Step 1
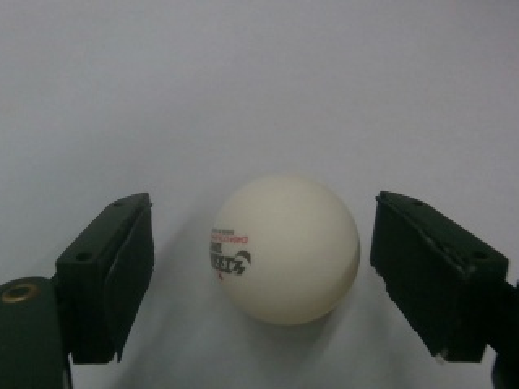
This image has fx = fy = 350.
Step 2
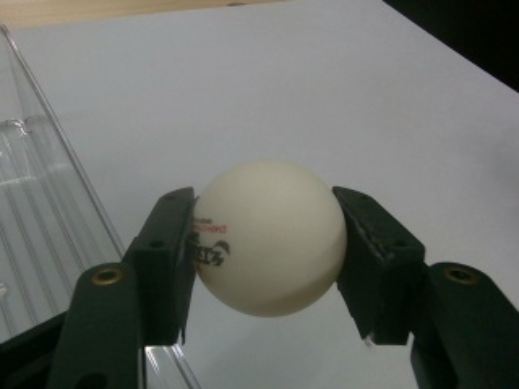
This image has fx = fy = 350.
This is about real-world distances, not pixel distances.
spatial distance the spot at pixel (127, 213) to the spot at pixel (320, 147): 0.177m
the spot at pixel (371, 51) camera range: 0.465m
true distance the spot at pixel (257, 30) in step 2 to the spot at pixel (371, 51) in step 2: 0.156m
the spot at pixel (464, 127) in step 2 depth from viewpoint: 0.414m
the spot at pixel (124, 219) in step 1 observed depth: 0.076m
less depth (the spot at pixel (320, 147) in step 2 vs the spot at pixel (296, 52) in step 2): The spot at pixel (320, 147) in step 2
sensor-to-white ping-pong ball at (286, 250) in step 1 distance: 0.081m
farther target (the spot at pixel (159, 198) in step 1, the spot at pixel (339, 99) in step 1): The spot at pixel (339, 99) in step 1
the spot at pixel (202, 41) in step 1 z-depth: 0.173m
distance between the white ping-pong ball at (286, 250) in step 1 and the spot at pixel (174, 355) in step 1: 0.049m
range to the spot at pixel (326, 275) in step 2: 0.079m
